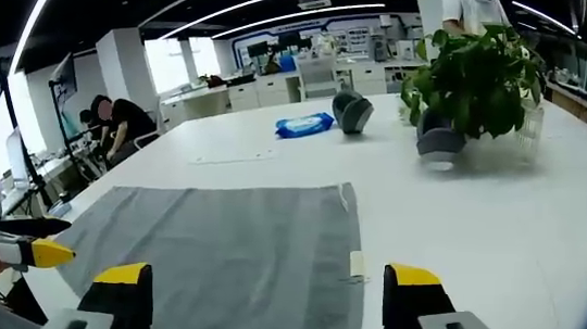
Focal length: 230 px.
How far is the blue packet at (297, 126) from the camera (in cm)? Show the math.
Actual size ≈ 17.5 cm
Edges: (276, 130), (332, 120)
Size in pixels = √((332 - 276)² + (130 - 120)²) = 57 px
Distance = focal length · actual size / size in pixels = 230 · 17.5 / 57 = 70.6 cm
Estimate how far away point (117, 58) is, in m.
3.517
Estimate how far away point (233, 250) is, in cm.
31.2
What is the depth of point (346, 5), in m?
4.821
